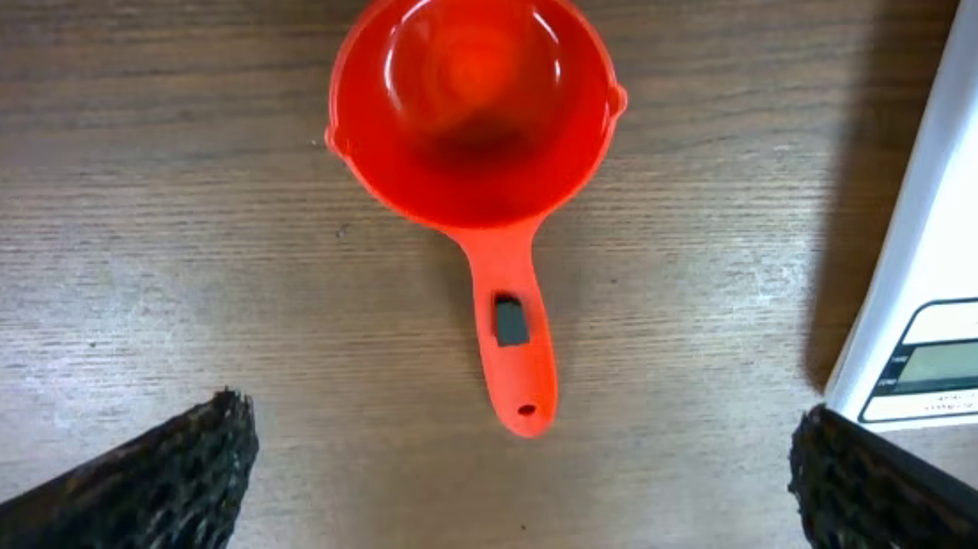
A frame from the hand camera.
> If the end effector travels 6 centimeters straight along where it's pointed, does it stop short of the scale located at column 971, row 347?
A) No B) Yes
B
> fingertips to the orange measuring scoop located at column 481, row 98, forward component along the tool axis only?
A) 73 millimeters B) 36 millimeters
A
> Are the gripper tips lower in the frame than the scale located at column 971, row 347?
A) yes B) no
A
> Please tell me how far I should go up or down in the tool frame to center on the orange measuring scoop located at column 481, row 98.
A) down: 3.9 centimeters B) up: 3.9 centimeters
B
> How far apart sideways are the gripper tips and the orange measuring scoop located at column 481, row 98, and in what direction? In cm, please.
left: 1.2 centimeters
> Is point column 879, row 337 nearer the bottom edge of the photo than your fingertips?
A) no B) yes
A
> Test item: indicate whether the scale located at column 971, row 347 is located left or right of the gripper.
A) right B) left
A
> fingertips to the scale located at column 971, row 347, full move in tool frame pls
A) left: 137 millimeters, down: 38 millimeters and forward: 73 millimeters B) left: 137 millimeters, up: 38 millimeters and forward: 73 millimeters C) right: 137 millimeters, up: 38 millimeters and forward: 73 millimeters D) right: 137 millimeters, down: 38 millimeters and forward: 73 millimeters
D
